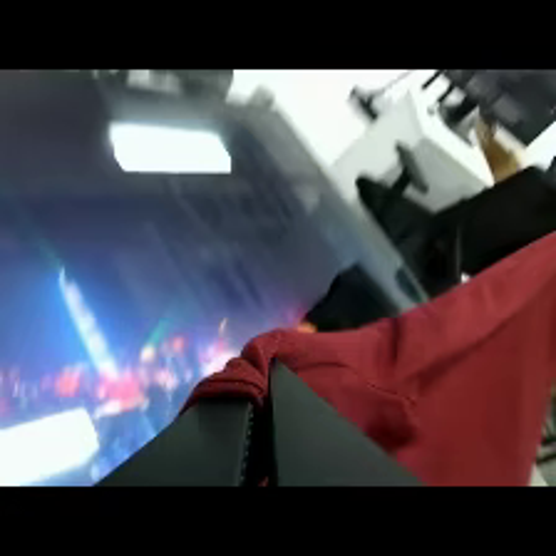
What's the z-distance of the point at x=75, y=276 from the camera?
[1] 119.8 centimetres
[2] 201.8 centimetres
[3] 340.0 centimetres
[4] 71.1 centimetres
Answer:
4
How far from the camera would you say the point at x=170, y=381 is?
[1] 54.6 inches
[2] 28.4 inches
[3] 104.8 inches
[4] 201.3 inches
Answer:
2
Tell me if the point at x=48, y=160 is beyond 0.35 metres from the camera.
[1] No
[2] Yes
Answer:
2
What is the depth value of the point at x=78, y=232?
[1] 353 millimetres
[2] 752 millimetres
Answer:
2
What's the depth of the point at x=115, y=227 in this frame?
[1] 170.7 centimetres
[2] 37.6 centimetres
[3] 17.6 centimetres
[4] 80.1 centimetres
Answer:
4
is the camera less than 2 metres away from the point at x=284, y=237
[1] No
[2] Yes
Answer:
2
